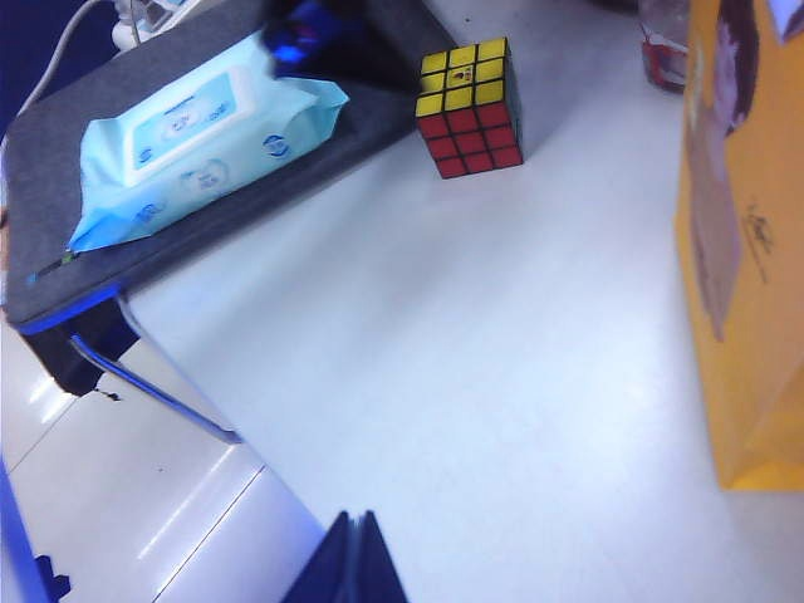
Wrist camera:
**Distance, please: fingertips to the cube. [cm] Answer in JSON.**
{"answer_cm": 30.0}

